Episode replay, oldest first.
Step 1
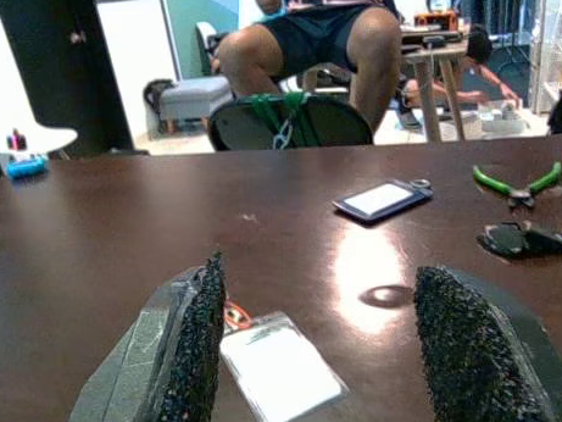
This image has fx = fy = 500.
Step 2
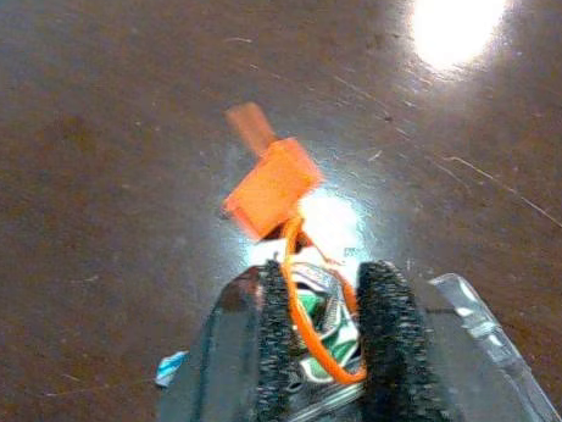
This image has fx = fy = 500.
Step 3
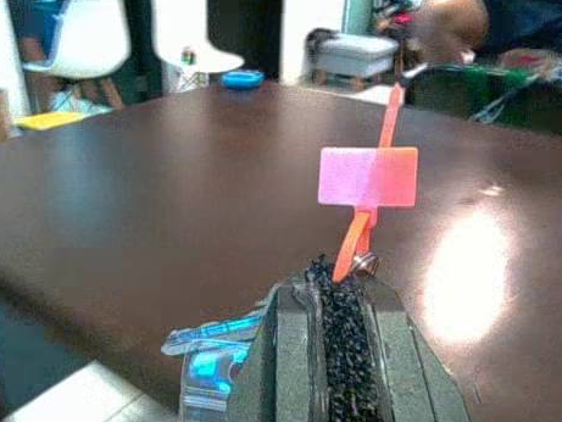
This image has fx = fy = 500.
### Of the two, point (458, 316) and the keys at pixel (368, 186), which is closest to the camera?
In this photo, of point (458, 316) and the keys at pixel (368, 186), the one closer to the camera is the keys at pixel (368, 186).

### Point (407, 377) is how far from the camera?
The camera is separated from point (407, 377) by 0.076 m.

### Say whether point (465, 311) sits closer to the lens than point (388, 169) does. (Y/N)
N

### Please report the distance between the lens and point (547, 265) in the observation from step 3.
The estimated depth of point (547, 265) in the observation from step 3 from the camera is 0.428 m.

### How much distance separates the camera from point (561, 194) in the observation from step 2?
Point (561, 194) in the observation from step 2 appears at a camera distance of 0.132 m.

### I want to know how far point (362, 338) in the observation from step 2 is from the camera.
Point (362, 338) in the observation from step 2 sits 0.097 m from the camera.

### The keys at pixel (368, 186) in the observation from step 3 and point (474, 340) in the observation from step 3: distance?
Going straight from the keys at pixel (368, 186) in the observation from step 3 to point (474, 340) in the observation from step 3 covers 0.261 m.

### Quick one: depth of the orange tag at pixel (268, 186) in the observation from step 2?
The distance from the camera to the orange tag at pixel (268, 186) in the observation from step 2 is 0.137 m.

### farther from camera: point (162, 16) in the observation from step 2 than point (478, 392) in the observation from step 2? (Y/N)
Y

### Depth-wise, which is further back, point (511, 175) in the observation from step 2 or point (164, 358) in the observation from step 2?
Ranking point (511, 175) in the observation from step 2 and point (164, 358) in the observation from step 2 by depth, the farther comes out as point (511, 175) in the observation from step 2.

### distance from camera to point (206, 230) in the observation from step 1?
From the look of it, point (206, 230) in the observation from step 1 is 0.597 m from the camera.

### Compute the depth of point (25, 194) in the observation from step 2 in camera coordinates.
Seen from the camera, point (25, 194) in the observation from step 2 lies at a depth of 0.142 m.

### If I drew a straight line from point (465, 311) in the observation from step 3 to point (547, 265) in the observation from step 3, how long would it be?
As the crow flies, point (465, 311) in the observation from step 3 to point (547, 265) in the observation from step 3 is 0.119 m.

